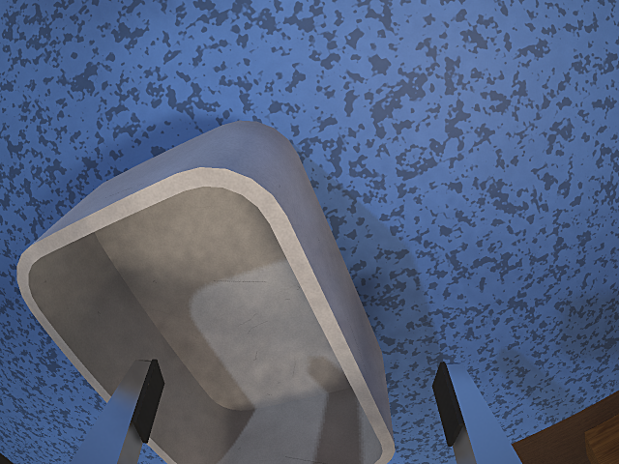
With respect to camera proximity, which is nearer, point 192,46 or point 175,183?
point 175,183

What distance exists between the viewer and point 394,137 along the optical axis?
164 mm

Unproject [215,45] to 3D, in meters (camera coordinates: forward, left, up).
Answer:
(0.149, 0.036, 0.071)

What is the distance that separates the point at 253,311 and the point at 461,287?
10.2 cm

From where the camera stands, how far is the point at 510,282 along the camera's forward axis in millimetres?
194

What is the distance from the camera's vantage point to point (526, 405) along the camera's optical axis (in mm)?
239

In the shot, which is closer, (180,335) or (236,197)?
(236,197)

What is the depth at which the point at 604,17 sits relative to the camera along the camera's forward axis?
13.3cm

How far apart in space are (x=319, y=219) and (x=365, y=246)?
33 mm

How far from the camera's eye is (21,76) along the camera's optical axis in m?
0.152

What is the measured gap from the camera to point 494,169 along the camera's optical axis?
0.168m

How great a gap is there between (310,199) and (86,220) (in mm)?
82

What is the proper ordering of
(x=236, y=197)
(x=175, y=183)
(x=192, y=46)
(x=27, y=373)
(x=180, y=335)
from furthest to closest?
(x=27, y=373) → (x=180, y=335) → (x=236, y=197) → (x=192, y=46) → (x=175, y=183)

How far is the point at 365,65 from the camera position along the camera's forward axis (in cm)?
15.1

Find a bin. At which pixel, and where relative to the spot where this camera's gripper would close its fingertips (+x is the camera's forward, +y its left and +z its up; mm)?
[219, 304], offset (66, 41, 13)

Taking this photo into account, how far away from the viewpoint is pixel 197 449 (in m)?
0.201

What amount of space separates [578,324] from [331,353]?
0.145 meters

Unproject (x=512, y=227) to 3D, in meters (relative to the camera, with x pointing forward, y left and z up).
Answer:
(0.180, -0.094, 0.002)
